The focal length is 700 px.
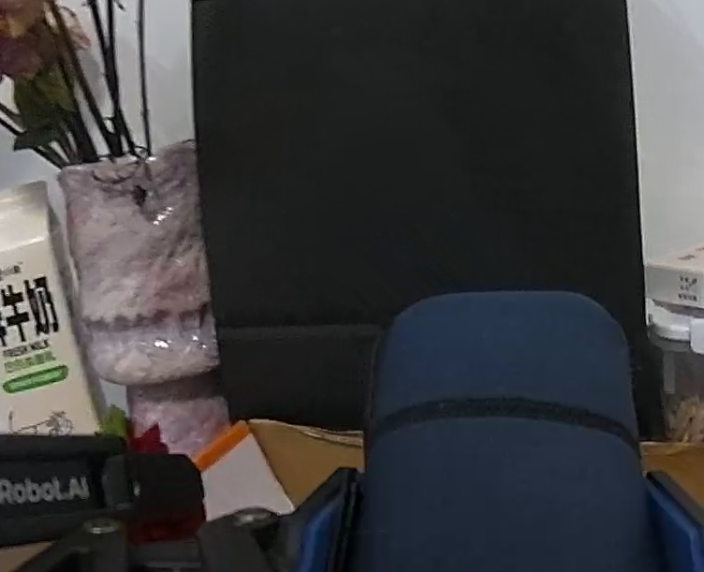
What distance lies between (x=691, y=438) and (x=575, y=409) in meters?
0.26

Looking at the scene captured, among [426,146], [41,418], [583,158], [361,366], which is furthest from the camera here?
[41,418]

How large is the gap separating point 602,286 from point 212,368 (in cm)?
25.1

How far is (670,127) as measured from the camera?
1.311 feet

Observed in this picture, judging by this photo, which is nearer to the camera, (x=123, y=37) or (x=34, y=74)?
(x=34, y=74)

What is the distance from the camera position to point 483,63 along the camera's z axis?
1.063ft

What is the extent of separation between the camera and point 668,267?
343 millimetres

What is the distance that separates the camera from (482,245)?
0.35 meters

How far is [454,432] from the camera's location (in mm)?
126

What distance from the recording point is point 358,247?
377 millimetres

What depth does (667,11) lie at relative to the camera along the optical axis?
1.250 ft

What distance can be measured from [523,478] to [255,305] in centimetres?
31.1

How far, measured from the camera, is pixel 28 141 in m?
0.43

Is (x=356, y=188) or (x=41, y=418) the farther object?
(x=41, y=418)

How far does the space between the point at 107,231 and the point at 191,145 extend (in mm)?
75

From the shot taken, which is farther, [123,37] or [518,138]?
[123,37]

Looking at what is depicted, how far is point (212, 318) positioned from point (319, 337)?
3.40 inches

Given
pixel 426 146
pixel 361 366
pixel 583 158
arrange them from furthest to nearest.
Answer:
1. pixel 361 366
2. pixel 426 146
3. pixel 583 158

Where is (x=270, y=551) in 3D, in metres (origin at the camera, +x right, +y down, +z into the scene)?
(-0.013, 0.037, 0.094)

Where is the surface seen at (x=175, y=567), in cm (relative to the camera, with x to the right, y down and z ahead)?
(-2.6, 3.8, 8.9)

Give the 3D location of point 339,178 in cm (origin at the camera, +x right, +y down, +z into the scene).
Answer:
(-0.8, -5.7, 37.2)

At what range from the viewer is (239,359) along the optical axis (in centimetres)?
42.2

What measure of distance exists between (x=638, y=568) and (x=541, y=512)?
0.02 meters
